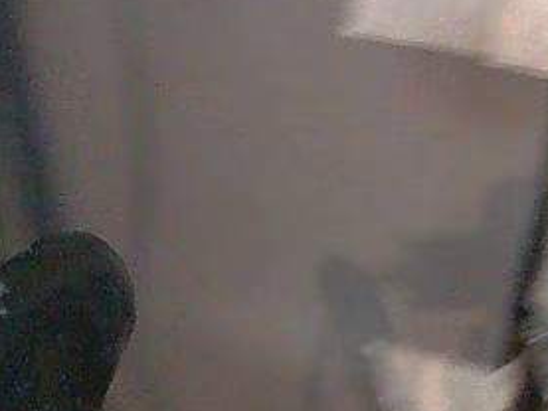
How far is it from the spot at 507,8 over to the spot at 0,287, in inches? Answer: In the real scene, the spot at 507,8 and the spot at 0,287 are separated by 5.6 inches, point to point.
What is the depth value of the spot at 222,149, in inches? Answer: The distance from the camera to the spot at 222,149 is 10.5 inches.
Would you say the spot at 459,303 is behind the spot at 86,147, depth-wise, from the camera's view? Answer: No
What's the straight distance from the spot at 277,139 over to the spot at 222,149, in inches? Answer: The direct distance between the spot at 277,139 and the spot at 222,149 works out to 0.9 inches.
From where this photo was taken, how far away is the spot at 507,8, in inches? Answer: The picture puts the spot at 507,8 at a depth of 7.2 inches.
